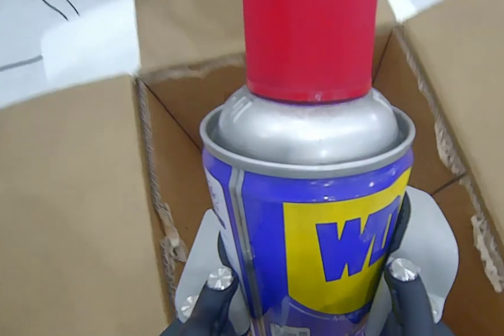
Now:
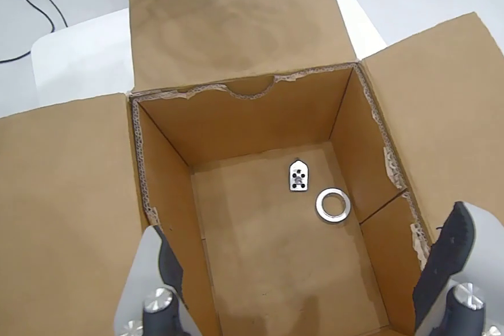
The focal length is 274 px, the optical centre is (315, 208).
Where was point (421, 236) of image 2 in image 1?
[485, 231]
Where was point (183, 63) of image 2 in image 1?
[195, 35]
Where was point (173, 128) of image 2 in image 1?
[187, 113]
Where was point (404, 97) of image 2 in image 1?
[458, 62]
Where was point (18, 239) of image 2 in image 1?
[16, 244]
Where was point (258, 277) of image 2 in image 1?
hidden
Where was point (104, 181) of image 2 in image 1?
[108, 175]
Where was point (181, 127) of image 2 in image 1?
[196, 112]
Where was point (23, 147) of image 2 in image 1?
[21, 139]
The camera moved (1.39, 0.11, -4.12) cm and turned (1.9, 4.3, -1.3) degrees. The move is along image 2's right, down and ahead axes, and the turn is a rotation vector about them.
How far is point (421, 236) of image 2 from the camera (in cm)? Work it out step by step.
Match in image 1: (485, 231)
Lens distortion: too large to triangulate
Estimated depth ≈ 25.0 cm
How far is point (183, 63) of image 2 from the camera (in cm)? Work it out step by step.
Match in image 1: (195, 35)
Lens distortion: too large to triangulate
Estimated depth ≈ 26.5 cm
